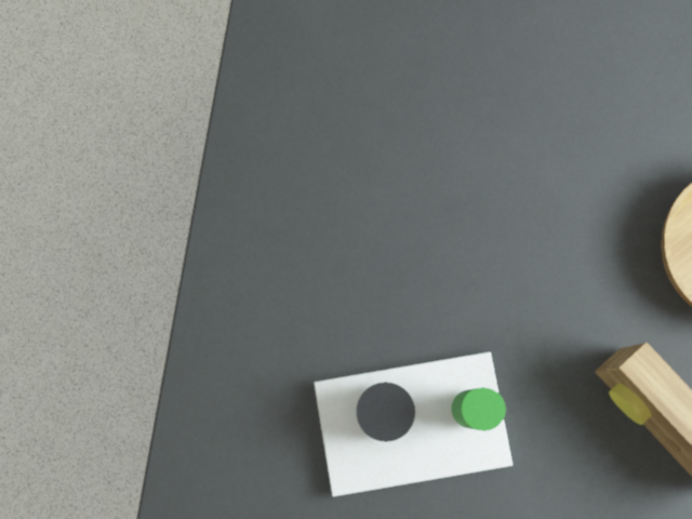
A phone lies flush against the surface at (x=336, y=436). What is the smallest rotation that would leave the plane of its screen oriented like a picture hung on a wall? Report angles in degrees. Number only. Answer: 90
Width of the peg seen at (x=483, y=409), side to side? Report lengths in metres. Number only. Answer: 0.023
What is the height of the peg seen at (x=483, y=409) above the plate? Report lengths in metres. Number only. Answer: 0.053
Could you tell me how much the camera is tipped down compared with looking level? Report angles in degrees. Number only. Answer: 81
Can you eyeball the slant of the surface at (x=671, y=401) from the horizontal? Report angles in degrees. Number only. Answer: 0
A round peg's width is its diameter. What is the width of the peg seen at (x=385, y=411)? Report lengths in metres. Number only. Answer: 0.033
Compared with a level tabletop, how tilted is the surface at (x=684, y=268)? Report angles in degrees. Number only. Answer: 0
